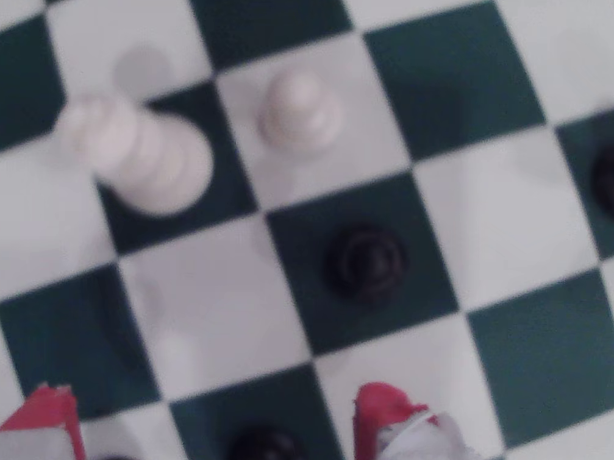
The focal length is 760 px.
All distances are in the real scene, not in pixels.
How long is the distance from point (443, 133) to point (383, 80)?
1.9 cm

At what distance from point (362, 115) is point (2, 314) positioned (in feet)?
0.338

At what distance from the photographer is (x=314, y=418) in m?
0.173

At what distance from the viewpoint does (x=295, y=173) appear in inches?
6.99

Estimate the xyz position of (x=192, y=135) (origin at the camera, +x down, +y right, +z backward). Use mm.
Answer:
(-22, -26, -172)

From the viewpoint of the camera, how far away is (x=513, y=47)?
0.177m

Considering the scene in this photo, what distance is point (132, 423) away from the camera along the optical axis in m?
0.175

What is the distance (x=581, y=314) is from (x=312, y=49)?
9.2 centimetres

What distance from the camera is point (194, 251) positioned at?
0.177 meters

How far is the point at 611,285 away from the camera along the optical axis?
17.2 cm

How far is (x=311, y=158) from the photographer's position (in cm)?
17.8

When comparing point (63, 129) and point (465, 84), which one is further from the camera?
point (465, 84)

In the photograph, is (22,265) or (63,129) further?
(22,265)

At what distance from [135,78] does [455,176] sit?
0.268ft

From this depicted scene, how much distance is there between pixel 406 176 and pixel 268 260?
3.8 cm

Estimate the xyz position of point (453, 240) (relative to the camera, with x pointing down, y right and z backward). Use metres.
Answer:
(0.002, 0.034, -0.174)

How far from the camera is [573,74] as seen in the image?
17.6 centimetres

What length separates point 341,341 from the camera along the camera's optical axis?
0.174 meters

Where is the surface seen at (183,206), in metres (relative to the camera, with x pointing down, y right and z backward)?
(-0.006, -0.029, -0.176)

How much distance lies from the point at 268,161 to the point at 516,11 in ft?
0.243
